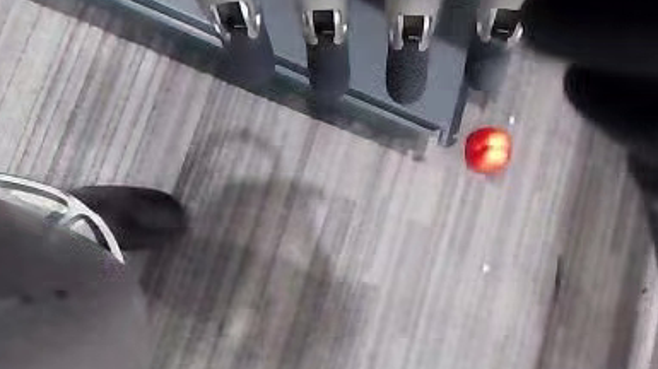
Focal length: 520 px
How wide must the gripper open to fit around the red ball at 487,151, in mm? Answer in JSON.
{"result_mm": 54}
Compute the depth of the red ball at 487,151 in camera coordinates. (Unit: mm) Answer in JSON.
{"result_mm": 654}
